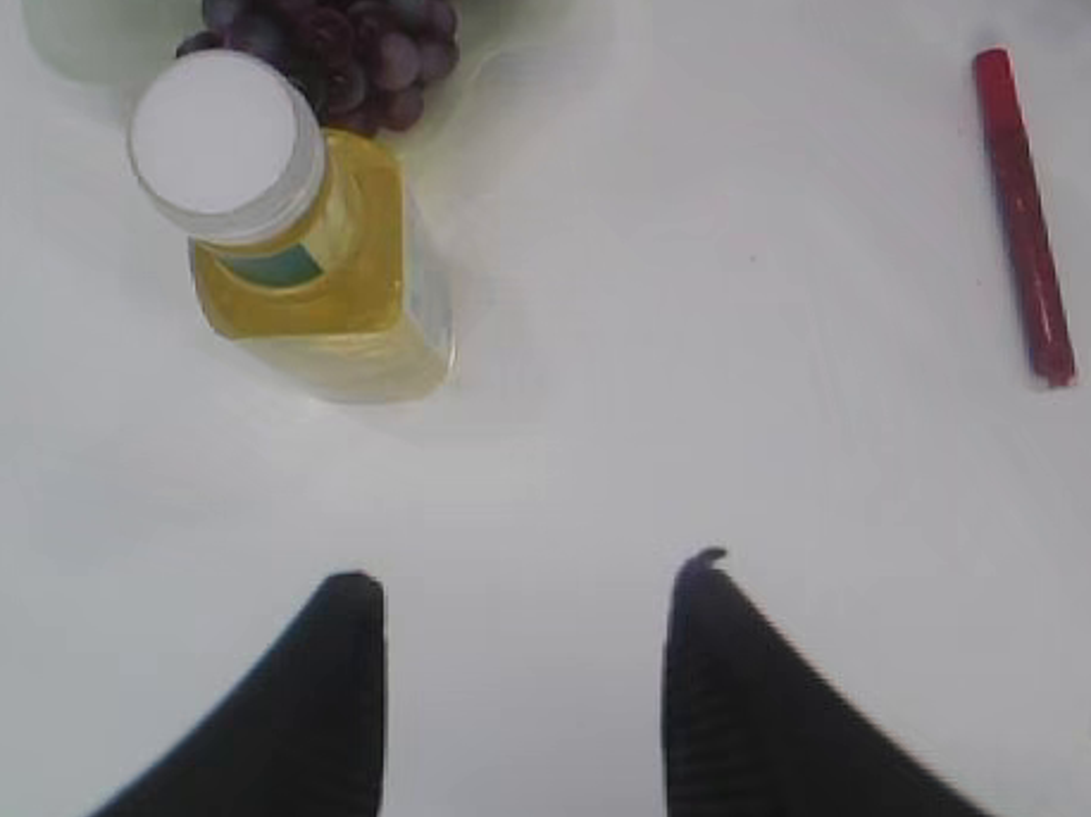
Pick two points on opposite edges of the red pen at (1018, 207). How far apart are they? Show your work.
Physical size ≈ 12.8 cm
Opposite edges: (985, 52), (1058, 387)
Size in the image = √((1058 - 985)² + (387 - 52)²) = 343 px
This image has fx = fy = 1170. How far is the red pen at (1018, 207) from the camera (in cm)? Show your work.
Distance from the camera = focal length · physical size / size in the image = 1170 · 12.8 / 343 = 43.7 cm
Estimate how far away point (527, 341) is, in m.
0.446
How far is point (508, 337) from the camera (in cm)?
44.7
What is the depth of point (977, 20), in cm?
45.8
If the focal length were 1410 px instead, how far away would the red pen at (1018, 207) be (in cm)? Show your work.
Distance from the camera = focal length · physical size / size in the image = 1410 · 12.8 / 343 = 52.6 cm
